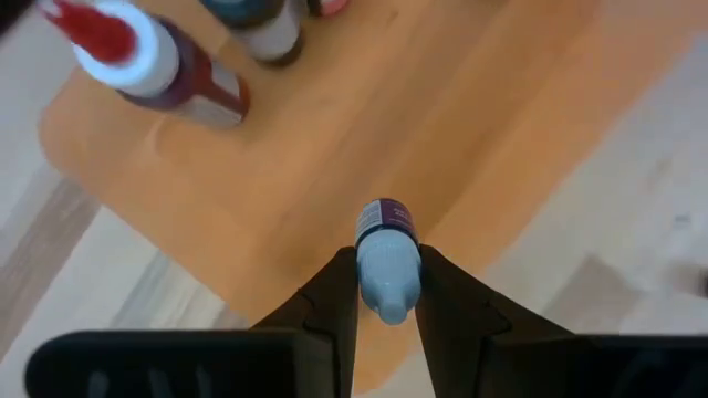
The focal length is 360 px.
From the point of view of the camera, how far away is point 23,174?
0.710ft

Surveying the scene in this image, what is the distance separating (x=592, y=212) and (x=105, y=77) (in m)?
0.256

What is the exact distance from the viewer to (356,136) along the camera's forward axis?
216 millimetres

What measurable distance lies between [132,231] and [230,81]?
4.71 inches

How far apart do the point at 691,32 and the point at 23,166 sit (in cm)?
40.9

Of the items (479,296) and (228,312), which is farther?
(228,312)

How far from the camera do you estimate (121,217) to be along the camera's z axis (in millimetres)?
219

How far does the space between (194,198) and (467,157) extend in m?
0.168

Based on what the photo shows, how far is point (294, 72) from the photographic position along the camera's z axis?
21.1 cm

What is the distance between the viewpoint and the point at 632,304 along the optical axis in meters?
0.228

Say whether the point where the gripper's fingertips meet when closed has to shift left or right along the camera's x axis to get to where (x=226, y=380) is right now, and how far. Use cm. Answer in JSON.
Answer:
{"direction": "left", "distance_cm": 2.3}

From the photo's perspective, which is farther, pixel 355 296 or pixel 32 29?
pixel 32 29

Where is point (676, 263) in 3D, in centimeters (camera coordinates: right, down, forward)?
(20.3, 3.9, 22.5)

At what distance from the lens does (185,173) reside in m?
0.217

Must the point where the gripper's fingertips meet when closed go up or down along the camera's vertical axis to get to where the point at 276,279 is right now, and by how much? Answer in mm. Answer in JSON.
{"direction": "down", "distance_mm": 29}

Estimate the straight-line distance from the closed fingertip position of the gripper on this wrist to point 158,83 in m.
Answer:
0.102

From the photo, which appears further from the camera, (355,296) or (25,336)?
(25,336)

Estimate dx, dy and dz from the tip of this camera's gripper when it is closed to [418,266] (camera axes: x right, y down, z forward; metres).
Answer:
(0.006, -0.002, -0.016)

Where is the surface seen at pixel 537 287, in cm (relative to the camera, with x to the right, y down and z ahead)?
(11.5, 5.4, 22.6)

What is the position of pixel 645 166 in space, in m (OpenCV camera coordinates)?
(0.178, -0.022, 0.218)

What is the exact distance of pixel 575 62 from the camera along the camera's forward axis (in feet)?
0.693

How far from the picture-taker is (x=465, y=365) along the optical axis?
2.60 inches

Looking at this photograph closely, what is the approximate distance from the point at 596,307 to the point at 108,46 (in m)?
0.283

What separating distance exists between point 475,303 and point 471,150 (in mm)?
163

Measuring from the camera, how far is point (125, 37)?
10.8 cm
